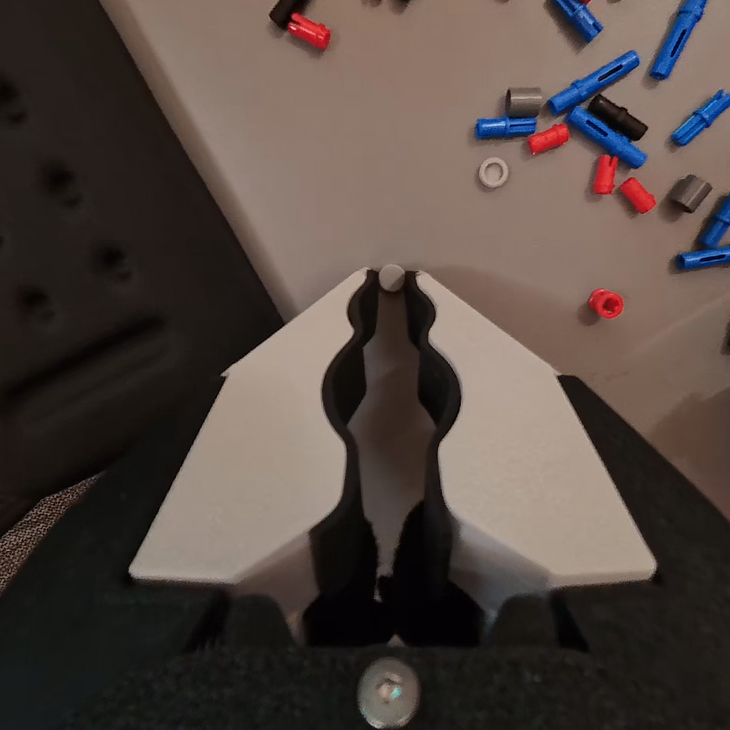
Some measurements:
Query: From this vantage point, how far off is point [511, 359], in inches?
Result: ~4 in
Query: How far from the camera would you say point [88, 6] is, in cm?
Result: ~12 cm
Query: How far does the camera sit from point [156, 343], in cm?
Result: ~14 cm
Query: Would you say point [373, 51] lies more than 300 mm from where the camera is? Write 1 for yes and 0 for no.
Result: 0
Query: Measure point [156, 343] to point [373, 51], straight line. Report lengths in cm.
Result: ~10 cm
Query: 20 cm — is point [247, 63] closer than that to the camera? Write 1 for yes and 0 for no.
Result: 1
